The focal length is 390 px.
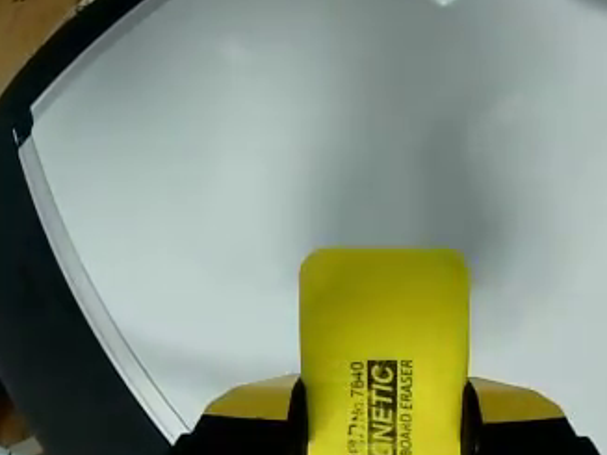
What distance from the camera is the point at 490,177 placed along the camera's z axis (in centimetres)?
17.8

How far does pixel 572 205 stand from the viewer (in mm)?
169

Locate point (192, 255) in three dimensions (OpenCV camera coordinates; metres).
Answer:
(-0.058, 0.014, 0.197)

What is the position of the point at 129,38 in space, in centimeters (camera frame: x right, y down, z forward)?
(-12.0, -11.9, 21.7)

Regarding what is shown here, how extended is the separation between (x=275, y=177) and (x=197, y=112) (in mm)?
59

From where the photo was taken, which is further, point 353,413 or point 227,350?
point 227,350

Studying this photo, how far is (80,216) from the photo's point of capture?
21.0 centimetres

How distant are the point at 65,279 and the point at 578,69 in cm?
33.3

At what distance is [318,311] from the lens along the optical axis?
101mm

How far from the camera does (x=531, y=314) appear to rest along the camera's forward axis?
16.9 cm

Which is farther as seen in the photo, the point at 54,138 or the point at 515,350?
the point at 54,138

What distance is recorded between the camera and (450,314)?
9.5 cm

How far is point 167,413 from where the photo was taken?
0.634ft

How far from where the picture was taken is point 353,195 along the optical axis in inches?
7.37

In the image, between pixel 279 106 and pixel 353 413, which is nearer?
pixel 353 413

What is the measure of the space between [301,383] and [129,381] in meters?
0.15

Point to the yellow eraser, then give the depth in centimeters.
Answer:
(379, 374), 9.5 centimeters

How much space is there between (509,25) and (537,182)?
9.7 centimetres
